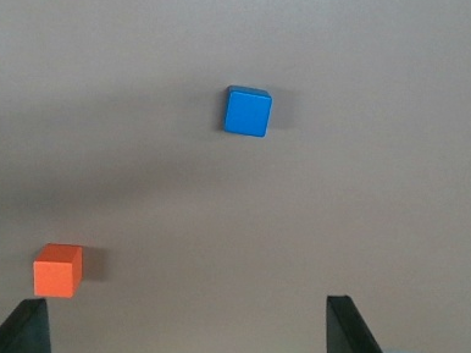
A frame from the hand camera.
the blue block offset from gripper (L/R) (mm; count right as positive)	48
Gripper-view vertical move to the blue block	up
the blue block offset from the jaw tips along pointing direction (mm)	400
